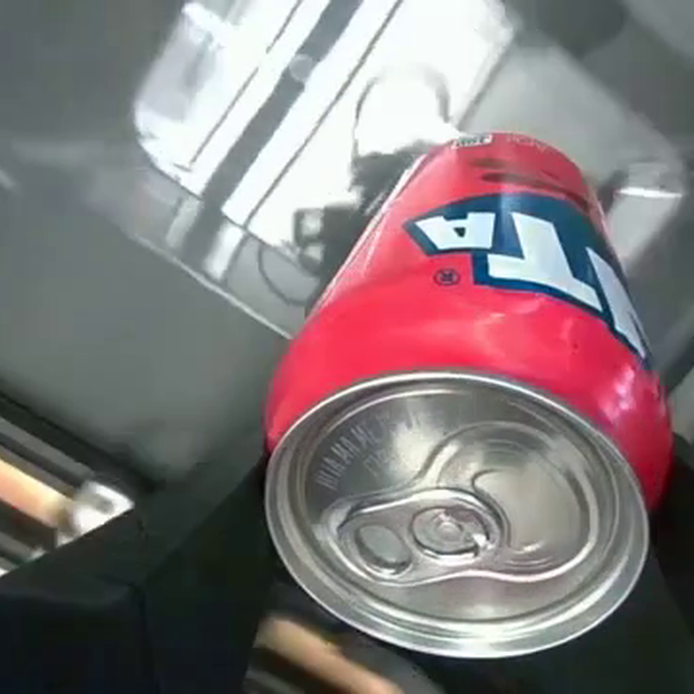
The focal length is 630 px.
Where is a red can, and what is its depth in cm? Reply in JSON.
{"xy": [465, 401], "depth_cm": 8.3}
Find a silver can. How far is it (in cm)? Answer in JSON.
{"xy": [457, 519], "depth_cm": 9.4}
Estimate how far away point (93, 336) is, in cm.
31.0
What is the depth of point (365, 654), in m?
0.34
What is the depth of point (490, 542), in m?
0.10
